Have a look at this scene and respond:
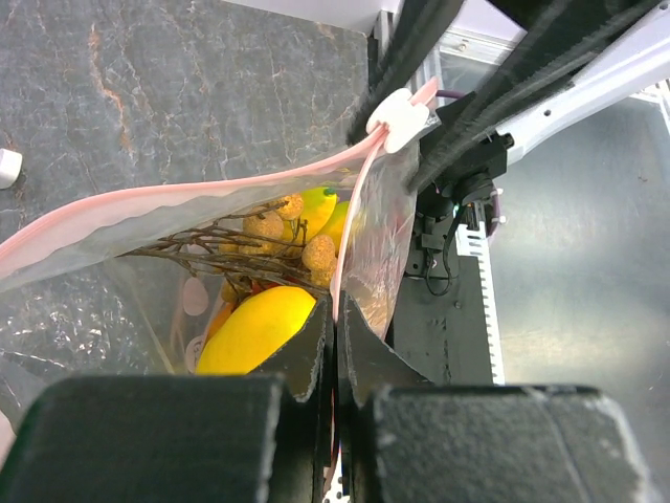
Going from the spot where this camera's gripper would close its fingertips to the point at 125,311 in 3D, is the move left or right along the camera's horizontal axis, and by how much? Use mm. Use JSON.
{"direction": "left", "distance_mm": 197}

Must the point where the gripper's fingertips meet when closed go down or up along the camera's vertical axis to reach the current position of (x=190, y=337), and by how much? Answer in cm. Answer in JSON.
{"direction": "down", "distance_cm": 6.1}

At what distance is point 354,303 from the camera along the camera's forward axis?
13.5 cm

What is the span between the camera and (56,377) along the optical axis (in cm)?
34.2

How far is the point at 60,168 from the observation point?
40.3cm

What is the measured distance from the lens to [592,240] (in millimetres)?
550

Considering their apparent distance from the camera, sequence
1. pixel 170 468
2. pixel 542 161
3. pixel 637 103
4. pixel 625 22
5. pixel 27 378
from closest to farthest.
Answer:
pixel 170 468, pixel 625 22, pixel 27 378, pixel 542 161, pixel 637 103

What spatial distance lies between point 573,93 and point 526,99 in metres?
0.268

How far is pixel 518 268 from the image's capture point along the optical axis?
503 millimetres

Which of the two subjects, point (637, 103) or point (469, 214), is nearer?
point (469, 214)

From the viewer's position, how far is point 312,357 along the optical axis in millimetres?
90

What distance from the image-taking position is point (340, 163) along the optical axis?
0.121 m

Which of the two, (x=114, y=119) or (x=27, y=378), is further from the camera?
(x=114, y=119)

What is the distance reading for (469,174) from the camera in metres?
0.370

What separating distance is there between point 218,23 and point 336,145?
221 mm

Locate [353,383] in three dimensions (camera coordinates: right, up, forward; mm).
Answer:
(2, -23, 73)

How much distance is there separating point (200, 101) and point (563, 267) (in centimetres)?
49.0

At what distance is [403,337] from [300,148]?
24.6cm

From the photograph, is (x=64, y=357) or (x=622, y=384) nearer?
(x=64, y=357)

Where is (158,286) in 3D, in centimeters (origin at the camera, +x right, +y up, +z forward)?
(-17.3, -3.1, 38.7)

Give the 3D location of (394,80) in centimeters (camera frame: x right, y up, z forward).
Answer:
(1.7, 5.5, 13.1)

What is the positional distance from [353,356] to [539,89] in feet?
0.335

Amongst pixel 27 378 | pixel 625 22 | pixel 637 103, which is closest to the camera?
pixel 625 22

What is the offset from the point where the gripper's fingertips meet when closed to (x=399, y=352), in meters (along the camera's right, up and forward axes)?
(0.062, -0.084, 0.277)

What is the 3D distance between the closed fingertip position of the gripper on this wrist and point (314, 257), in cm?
9.9

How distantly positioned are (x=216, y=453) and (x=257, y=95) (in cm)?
51.4

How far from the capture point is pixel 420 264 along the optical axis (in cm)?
45.9
